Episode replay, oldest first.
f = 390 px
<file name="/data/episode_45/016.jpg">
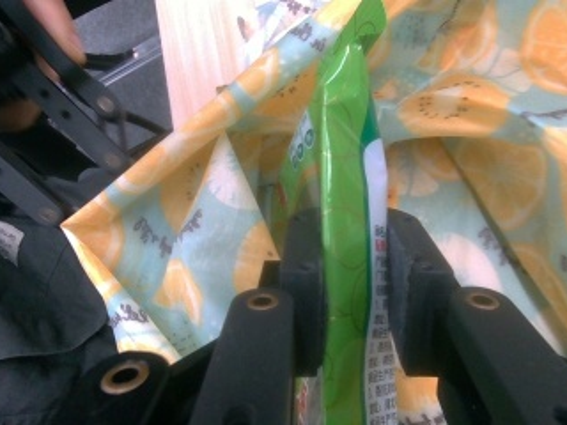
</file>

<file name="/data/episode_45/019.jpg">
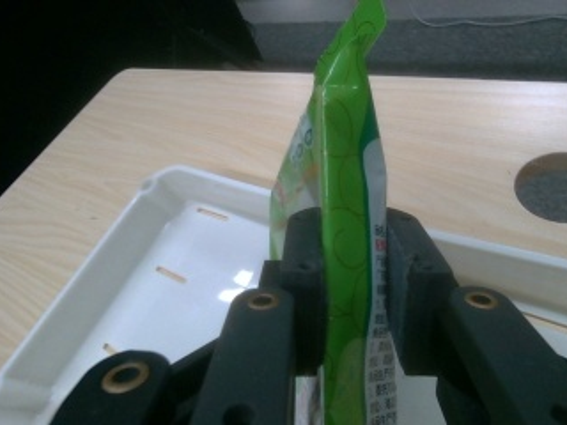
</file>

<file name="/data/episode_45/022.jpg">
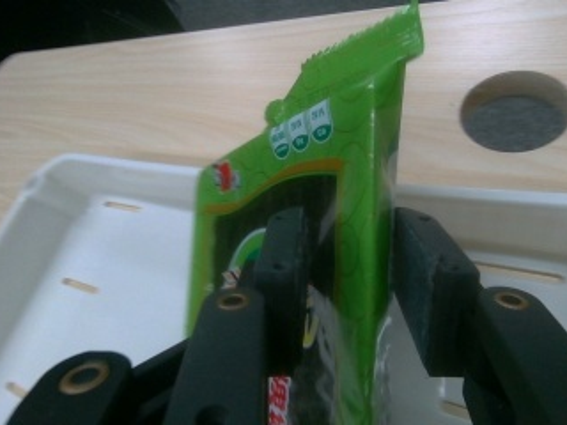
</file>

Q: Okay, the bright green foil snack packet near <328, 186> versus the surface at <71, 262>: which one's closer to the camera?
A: The bright green foil snack packet near <328, 186>
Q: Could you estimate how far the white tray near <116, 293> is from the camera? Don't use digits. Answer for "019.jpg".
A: Twenty-nine centimetres
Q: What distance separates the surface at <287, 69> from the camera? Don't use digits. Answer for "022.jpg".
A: Twenty-six centimetres
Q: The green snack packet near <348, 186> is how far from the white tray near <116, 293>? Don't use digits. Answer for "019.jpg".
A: Twenty-six centimetres
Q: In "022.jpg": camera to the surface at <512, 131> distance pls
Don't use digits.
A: Eighteen centimetres
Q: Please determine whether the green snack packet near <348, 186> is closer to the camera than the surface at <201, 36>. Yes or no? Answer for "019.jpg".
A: Yes
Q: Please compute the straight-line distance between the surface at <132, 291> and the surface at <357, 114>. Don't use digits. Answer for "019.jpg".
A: Twenty-six centimetres
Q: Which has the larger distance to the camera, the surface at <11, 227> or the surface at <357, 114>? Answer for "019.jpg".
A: The surface at <11, 227>
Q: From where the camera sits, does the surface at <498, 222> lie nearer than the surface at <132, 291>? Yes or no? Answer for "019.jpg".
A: Yes
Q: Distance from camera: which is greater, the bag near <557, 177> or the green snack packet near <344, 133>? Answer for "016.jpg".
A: The bag
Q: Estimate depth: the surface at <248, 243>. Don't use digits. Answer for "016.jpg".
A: Fourteen centimetres
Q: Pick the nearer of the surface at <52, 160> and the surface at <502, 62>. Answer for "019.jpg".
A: The surface at <52, 160>
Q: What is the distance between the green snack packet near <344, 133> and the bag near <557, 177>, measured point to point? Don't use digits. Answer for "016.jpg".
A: Nine centimetres
